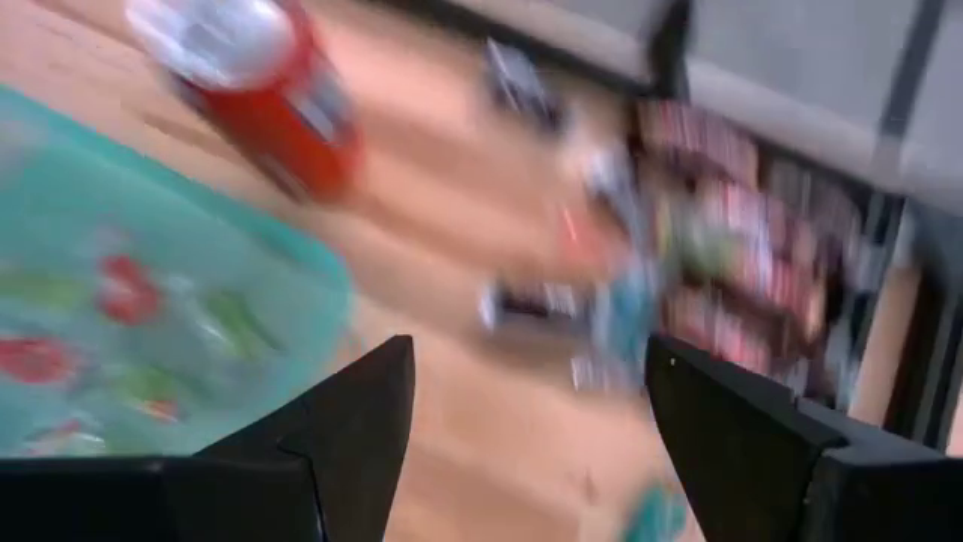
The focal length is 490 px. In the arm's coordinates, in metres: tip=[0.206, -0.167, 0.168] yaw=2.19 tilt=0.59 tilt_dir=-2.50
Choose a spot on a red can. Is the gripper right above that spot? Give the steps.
Red can: pixel (258, 91)
Going straight down, the gripper lands at: (513, 375)
Offset right in the picture: about -0.105 m
Offset up in the picture: about 0.107 m
Picture right, in the arm's axes = (cos(yaw), sin(yaw)) = (cos(2.19), sin(2.19)) = (-0.580, 0.814)
Picture up, in the arm's axes = (-sin(yaw), cos(yaw)) = (-0.814, -0.580)
Move = offset right * picture right + offset up * picture up = -0.105 * (-0.580, 0.814) + 0.107 * (-0.814, -0.580) = (-0.026, -0.148) m
Goal = tip + move = (0.206, -0.167) + (-0.026, -0.148) = (0.180, -0.315) m
Distance to move = sqrt((-0.026)^2 + (-0.148)^2) = 0.150 m
Lined up (within 0.02 m)? 0.150 >= 0.02, so no
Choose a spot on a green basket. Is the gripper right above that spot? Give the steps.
Green basket: pixel (182, 322)
Going straight down, the gripper lands at: (513, 375)
Offset right in the picture: about -0.196 m
Offset up in the picture: about 0.028 m
Picture right, in the arm's axes = (cos(yaw), sin(yaw)) = (cos(2.19), sin(2.19)) = (-0.580, 0.814)
Picture up, in the arm's axes = (-sin(yaw), cos(yaw)) = (-0.814, -0.580)
Move = offset right * picture right + offset up * picture up = -0.196 * (-0.580, 0.814) + 0.028 * (-0.814, -0.580) = (0.091, -0.176) m
Goal = tip + move = (0.206, -0.167) + (0.091, -0.176) = (0.297, -0.343) m
Distance to move = sqrt(0.091^2 + (-0.176)^2) = 0.198 m
Lined up (within 0.02 m)? 0.198 >= 0.02, so no
